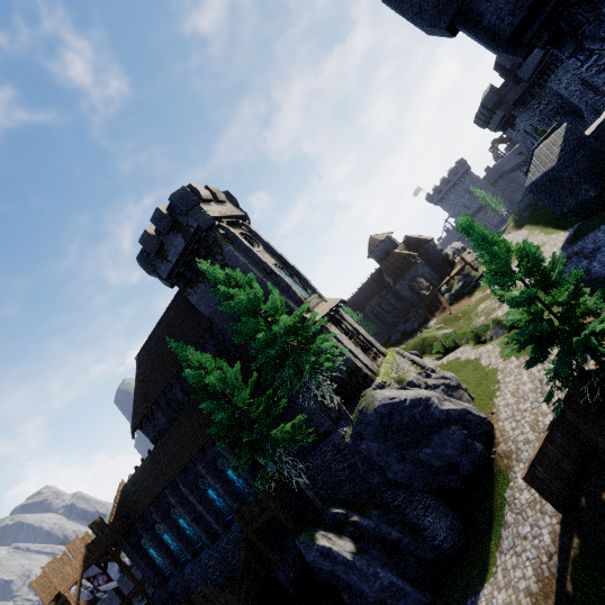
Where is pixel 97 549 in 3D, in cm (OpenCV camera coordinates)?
(-1686, 2010, 2944)

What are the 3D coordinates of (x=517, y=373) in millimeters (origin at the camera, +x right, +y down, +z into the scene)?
(12991, 4276, 22862)

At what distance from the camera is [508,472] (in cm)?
1873

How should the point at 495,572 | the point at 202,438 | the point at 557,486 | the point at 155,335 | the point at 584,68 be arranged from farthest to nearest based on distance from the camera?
1. the point at 155,335
2. the point at 202,438
3. the point at 495,572
4. the point at 557,486
5. the point at 584,68

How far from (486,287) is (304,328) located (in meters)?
40.8

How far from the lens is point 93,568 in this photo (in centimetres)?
2922

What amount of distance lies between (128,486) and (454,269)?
52.6 m

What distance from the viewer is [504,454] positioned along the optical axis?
19.5 metres

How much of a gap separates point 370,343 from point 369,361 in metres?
3.14

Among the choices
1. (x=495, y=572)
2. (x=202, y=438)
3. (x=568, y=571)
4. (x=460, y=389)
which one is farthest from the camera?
(x=202, y=438)

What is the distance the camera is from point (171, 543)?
32.0 metres

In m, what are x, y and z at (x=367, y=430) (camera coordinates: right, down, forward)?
(3.36, 6.74, 19.69)

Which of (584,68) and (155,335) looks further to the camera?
(155,335)

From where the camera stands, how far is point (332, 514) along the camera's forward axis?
2102 cm

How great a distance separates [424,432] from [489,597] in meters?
6.80

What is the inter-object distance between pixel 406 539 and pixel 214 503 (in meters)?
15.6

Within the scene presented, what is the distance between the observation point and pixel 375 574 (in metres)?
18.8

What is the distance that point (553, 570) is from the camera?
1459 cm

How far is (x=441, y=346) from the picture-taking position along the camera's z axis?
37.7m

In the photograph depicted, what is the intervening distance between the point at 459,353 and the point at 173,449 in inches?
1025

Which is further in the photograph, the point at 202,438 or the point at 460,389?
the point at 202,438

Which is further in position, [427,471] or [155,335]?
[155,335]

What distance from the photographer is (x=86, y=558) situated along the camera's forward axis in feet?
93.8
